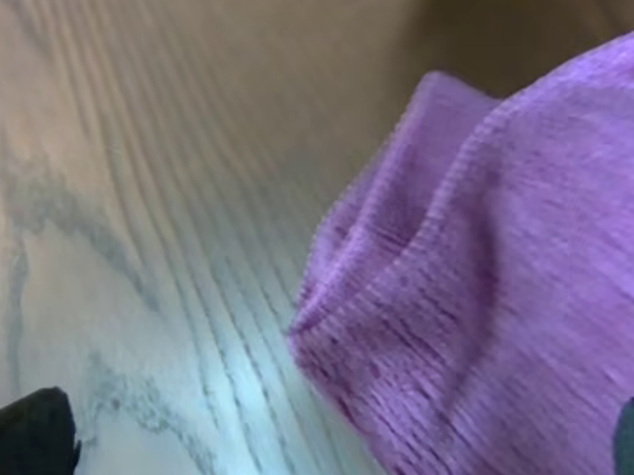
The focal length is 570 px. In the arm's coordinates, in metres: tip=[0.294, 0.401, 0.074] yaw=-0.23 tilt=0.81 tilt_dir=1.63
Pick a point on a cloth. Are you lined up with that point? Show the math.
Cloth: at (598, 242)
Going straight down, the gripper lands at: (388, 438)
Offset right in the picture ~ 0.050 m
Offset up in the picture ~ 0.041 m
Picture right, in the arm's axes = (cos(yaw), sin(yaw)) = (cos(-0.23), sin(-0.23)) = (0.974, -0.228)
Picture up, in the arm's axes = (-sin(yaw), cos(yaw)) = (0.228, 0.974)
Move = offset right * picture right + offset up * picture up = 0.050 * (0.974, -0.228) + 0.041 * (0.228, 0.974) = (0.058, 0.029) m
New position = tip + move = (0.294, 0.401) + (0.058, 0.029) = (0.352, 0.430) m
Length of the move = sqrt(0.058**2 + 0.029**2) = 0.065 m
Lined up (within 0.02 m)? 0.065 >= 0.02, so no
